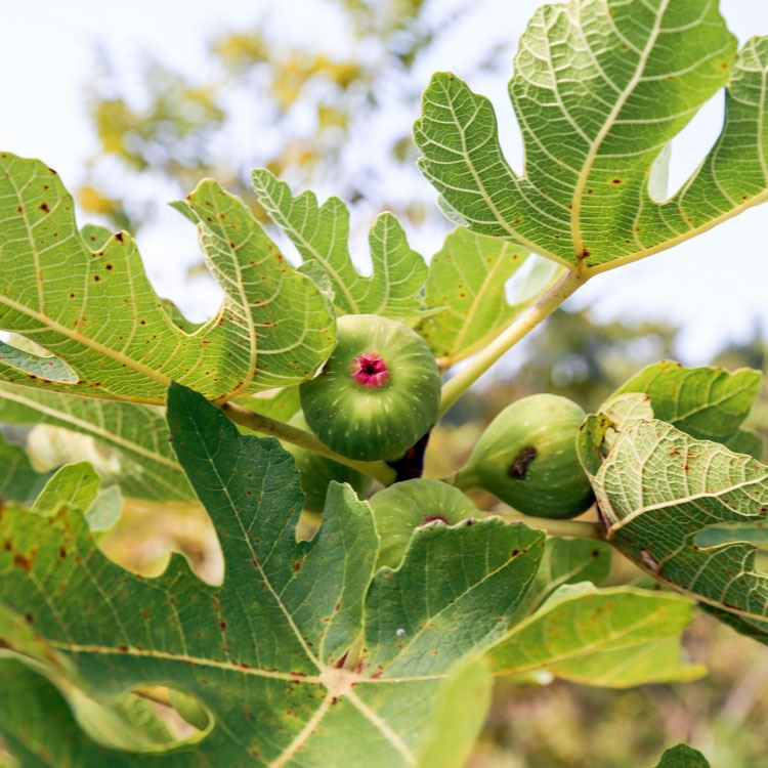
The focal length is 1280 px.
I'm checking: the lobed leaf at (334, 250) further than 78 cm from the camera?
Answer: No.
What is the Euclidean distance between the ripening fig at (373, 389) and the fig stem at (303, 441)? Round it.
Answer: 3 cm.
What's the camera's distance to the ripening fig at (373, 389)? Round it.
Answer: 38 cm.
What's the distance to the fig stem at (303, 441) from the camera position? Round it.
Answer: 40 cm.
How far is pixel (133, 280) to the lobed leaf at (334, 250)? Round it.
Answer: 7 cm.
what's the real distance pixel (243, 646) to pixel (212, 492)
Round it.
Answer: 4 cm.
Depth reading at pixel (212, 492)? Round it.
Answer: 35 cm.
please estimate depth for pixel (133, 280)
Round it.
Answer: 35 cm.
